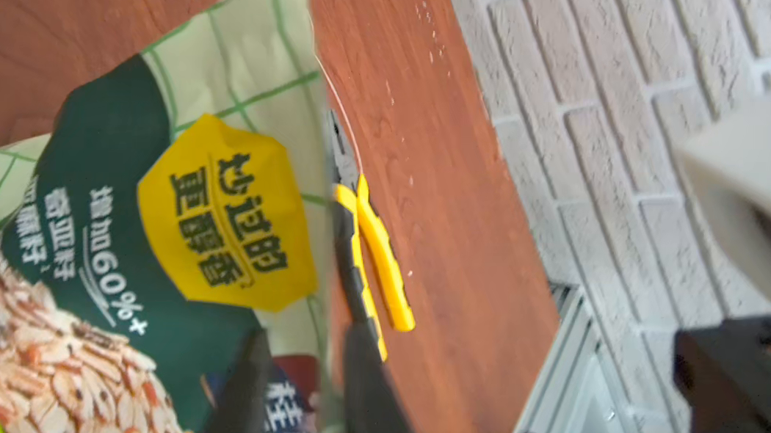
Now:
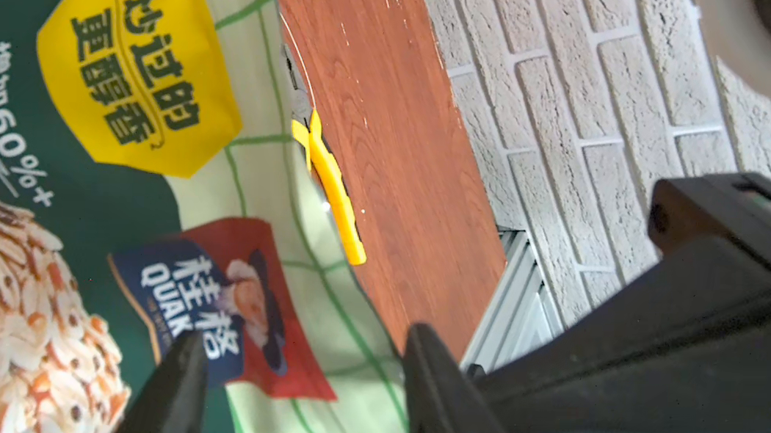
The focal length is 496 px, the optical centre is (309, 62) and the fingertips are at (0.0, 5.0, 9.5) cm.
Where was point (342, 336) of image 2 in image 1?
out of view
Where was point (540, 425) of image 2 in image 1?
out of view
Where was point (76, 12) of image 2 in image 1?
[174, 168]
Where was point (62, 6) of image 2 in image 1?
[161, 162]
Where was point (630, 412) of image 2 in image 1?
out of view
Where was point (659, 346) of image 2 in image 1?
out of view
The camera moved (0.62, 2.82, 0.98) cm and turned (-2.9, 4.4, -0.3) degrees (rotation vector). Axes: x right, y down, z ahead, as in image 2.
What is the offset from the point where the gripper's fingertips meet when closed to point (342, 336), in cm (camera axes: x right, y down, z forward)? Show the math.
Same point in image 1: out of view, so can't triangulate
Estimated depth ≈ 9.9 cm
Right of the camera ≈ 0.7 cm
Down from the camera ≈ 5.1 cm
From the fingertips = (right, down, depth) − fingertips = (0.7, 5.1, 9.9) − (0.0, 5.0, 9.5) = (0.7, 0.1, 0.4) cm
Would the fingertips close on that exact spot? yes
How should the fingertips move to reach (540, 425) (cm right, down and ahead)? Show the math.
Same point in image 1: out of view, so can't triangulate
Estimated depth ≈ 9.9 cm
Right of the camera ≈ 4.6 cm
Down from the camera ≈ 6.8 cm
From the fingertips = (right, down, depth) − fingertips = (4.6, 6.8, 9.9) − (0.0, 5.0, 9.5) = (4.6, 1.8, 0.4) cm
Would the fingertips close on that exact spot? maybe
